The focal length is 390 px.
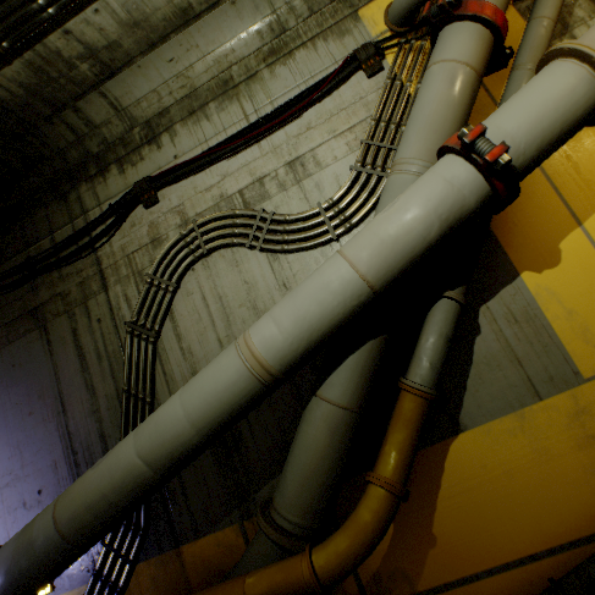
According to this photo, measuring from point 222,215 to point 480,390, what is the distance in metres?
3.17

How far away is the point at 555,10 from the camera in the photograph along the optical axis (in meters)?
3.34

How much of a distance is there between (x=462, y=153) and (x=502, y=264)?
1431mm

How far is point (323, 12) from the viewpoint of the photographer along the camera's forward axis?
4476mm

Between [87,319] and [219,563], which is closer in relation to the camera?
[219,563]

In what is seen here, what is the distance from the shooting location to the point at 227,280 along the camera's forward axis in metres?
4.36

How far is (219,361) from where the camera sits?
297cm

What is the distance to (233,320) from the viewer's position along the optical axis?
4.27 metres

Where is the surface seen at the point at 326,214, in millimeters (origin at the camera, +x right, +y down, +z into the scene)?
(309, -872, 4027)

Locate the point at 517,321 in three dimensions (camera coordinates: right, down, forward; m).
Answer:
(1.96, 0.21, 3.44)

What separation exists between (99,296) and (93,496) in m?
2.51

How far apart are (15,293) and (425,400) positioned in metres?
5.29

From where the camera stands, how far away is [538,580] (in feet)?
10.4

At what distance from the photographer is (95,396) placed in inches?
183

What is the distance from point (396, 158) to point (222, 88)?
2.65m

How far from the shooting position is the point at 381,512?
2.71m

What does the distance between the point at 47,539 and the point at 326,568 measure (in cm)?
217

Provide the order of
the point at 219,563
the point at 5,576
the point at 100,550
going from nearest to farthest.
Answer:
the point at 5,576 < the point at 219,563 < the point at 100,550

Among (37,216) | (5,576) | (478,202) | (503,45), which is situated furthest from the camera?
(37,216)

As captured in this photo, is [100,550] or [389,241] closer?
[389,241]

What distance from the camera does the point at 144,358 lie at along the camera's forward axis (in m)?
4.45

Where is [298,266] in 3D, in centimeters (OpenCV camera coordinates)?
(2, -33, 413)

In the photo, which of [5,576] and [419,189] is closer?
[419,189]
